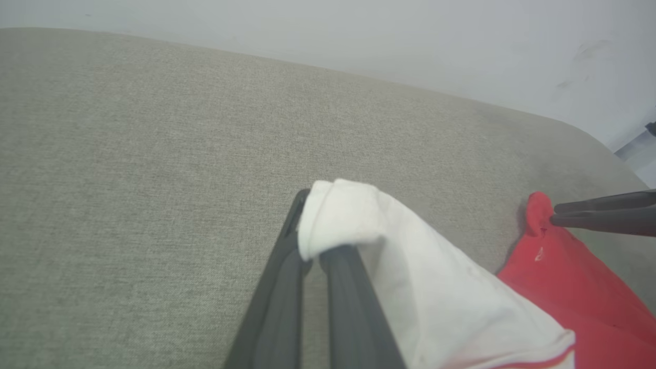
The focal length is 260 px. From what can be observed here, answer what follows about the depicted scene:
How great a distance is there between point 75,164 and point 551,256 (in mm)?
394

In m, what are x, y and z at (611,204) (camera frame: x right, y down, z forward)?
(0.240, 0.017, 0.206)

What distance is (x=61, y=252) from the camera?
143mm

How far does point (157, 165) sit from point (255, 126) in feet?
0.295

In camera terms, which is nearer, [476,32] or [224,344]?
[224,344]

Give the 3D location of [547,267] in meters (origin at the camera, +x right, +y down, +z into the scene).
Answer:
(0.190, 0.072, 0.217)

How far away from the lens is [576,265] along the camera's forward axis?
22.4cm

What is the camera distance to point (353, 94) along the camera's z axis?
33.6 cm

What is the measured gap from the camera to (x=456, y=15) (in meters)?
0.511

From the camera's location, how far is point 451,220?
0.756ft

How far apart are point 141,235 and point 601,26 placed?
93.8 cm

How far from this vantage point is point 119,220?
0.529 feet

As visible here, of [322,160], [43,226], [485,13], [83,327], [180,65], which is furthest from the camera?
[485,13]

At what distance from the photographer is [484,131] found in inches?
14.13

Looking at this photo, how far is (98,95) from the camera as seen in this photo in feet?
0.736

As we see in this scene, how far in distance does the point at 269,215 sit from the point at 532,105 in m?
0.847

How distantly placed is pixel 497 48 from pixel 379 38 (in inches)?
11.21

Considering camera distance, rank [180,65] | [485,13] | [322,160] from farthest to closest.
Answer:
1. [485,13]
2. [180,65]
3. [322,160]

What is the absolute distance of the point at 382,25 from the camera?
514 mm

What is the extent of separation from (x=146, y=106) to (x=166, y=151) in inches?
2.55

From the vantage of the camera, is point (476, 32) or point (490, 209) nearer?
point (490, 209)

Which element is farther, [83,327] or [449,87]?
[449,87]

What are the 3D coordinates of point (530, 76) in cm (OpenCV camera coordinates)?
(52.1, -27.8, 63.2)
